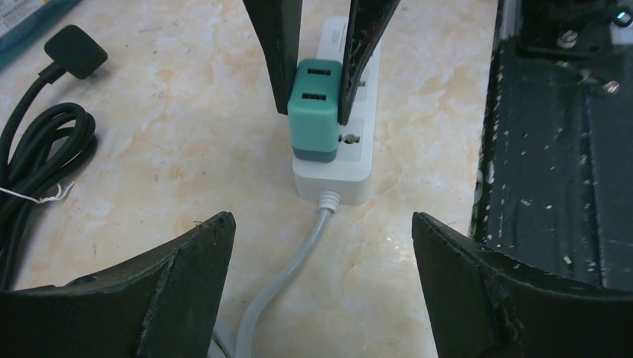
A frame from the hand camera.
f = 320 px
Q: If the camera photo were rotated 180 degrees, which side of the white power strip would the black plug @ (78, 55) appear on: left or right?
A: right
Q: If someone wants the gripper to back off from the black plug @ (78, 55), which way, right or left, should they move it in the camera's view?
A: right
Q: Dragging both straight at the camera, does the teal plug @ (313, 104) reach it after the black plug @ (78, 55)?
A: no
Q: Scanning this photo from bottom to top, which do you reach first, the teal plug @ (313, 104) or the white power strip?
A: the white power strip
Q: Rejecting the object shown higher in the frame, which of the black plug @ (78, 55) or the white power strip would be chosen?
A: the white power strip
